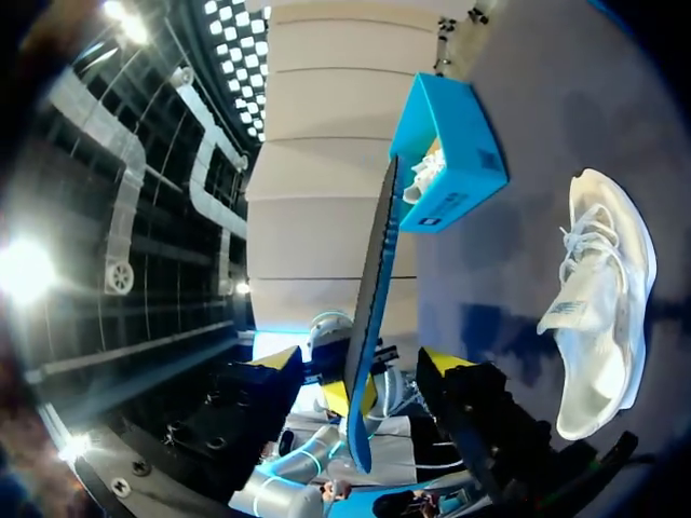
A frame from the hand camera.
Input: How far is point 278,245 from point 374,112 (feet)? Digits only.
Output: 5.2
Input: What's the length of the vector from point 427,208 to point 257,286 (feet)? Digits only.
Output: 5.8
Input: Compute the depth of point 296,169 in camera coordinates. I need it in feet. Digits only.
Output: 6.0
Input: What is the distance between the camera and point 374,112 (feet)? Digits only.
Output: 6.2
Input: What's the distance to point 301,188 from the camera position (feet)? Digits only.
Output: 5.8
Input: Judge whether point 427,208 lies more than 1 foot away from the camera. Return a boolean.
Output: True
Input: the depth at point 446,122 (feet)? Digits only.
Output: 1.1
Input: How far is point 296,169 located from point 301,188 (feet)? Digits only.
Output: 0.7
